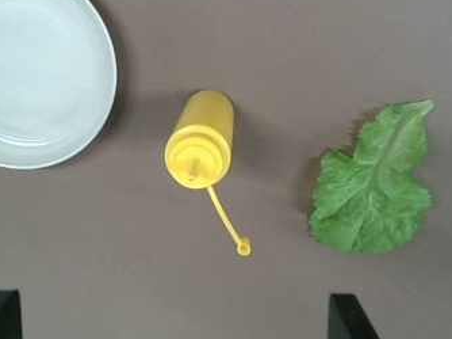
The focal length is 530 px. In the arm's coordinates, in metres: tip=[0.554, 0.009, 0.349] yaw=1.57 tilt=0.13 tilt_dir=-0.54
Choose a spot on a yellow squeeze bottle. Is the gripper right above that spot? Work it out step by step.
Yellow squeeze bottle: at (200, 140)
Going straight down, the gripper lands at: (218, 122)
Error right in the image ≈ -0.011 m
Error up in the image ≈ -0.004 m
Image right, in the arm's axes = (cos(yaw), sin(yaw)) = (cos(1.57), sin(1.57)) = (0.001, 1.000)
Image up, in the arm's axes = (-sin(yaw), cos(yaw)) = (-1.000, 0.001)
Move = error right × image right + error up × image up = -0.011 × (0.001, 1.000) + (-0.004) × (-1.000, 0.001) = (0.004, -0.011) m
Target = tip + move = (0.554, 0.009) + (0.004, -0.011) = (0.558, -0.002) m
Distance to move = √(0.004² + (-0.011)²) = 0.012 m
Lined up (within 0.02 m)? 0.012 < 0.02, so yes
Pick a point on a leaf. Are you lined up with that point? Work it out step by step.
Leaf: at (368, 201)
Going straight down, the gripper lands at: (218, 122)
Error right in the image ≈ 0.139 m
Error up in the image ≈ -0.099 m
Image right, in the arm's axes = (cos(yaw), sin(yaw)) = (cos(1.57), sin(1.57)) = (0.001, 1.000)
Image up, in the arm's axes = (-sin(yaw), cos(yaw)) = (-1.000, 0.001)
Move = error right × image right + error up × image up = 0.139 × (0.001, 1.000) + (-0.099) × (-1.000, 0.001) = (0.099, 0.139) m
Target = tip + move = (0.554, 0.009) + (0.099, 0.139) = (0.653, 0.148) m
Distance to move = √(0.099² + 0.139²) = 0.171 m
Lined up (within 0.02 m)? 0.171 ≥ 0.02, so no
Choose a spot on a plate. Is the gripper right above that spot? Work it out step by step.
Plate: at (11, 54)
Going straight down, the gripper lands at: (218, 122)
Error right in the image ≈ -0.205 m
Error up in the image ≈ 0.039 m
Image right, in the arm's axes = (cos(yaw), sin(yaw)) = (cos(1.57), sin(1.57)) = (0.001, 1.000)
Image up, in the arm's axes = (-sin(yaw), cos(yaw)) = (-1.000, 0.001)
Move = error right × image right + error up × image up = -0.205 × (0.001, 1.000) + 0.039 × (-1.000, 0.001) = (-0.039, -0.205) m
Target = tip + move = (0.554, 0.009) + (-0.039, -0.205) = (0.515, -0.196) m
Distance to move = √((-0.039)² + (-0.205)²) = 0.209 m
Lined up (within 0.02 m)? 0.209 ≥ 0.02, so no
